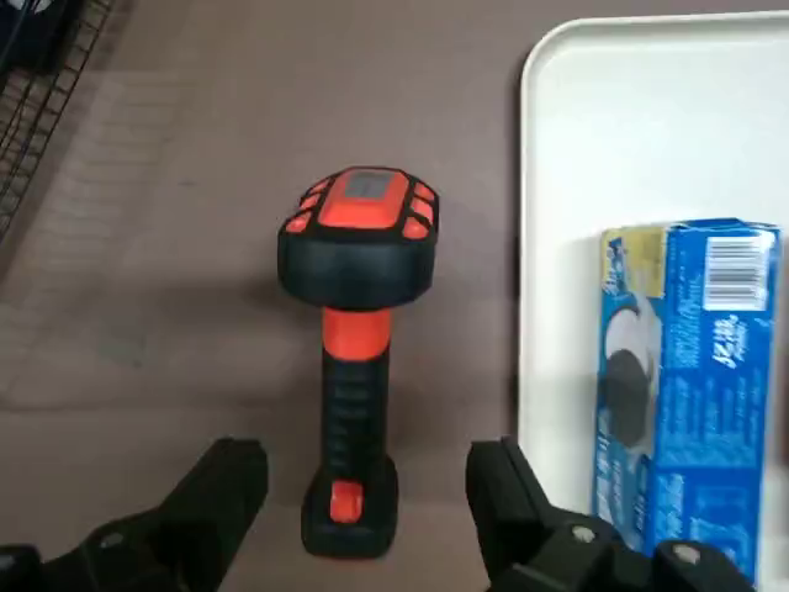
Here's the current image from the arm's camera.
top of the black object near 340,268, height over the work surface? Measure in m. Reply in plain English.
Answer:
It reaches 0.095 m.
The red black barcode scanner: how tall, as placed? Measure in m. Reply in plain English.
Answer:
Its top is 0.095 m up.
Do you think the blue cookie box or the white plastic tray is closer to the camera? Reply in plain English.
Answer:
Going with the blue cookie box.
